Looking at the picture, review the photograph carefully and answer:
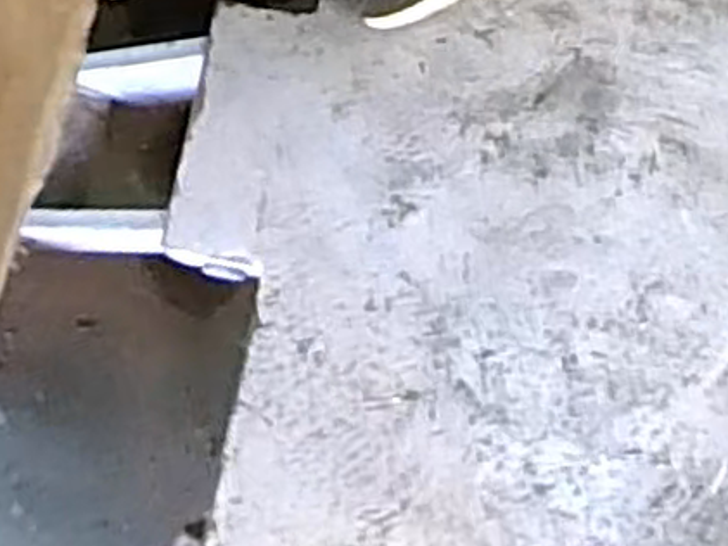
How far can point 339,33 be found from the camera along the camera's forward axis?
2.715 feet

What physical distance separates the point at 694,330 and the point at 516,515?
0.168 metres

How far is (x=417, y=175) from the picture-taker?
81.2cm

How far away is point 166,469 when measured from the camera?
4.372 feet

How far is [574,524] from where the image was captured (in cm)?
77.4

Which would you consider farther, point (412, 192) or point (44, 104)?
point (412, 192)

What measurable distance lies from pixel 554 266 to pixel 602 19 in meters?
0.179

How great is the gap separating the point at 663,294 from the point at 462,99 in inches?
7.54

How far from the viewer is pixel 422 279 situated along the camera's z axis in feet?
2.632

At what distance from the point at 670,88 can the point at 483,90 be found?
0.130m

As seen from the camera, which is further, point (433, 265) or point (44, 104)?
point (433, 265)

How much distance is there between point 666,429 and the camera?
2.537 feet

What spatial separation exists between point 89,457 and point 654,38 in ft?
2.682

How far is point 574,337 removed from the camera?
78.8 cm

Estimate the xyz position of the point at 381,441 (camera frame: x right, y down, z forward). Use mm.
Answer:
(13, 108, 792)

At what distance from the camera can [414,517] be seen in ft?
2.572

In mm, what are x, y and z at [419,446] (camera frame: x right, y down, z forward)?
(38, 112, 789)

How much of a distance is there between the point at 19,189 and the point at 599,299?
1.341ft

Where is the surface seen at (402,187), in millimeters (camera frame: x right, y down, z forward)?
(27, -59, 812)

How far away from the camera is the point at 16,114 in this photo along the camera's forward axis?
0.494 m
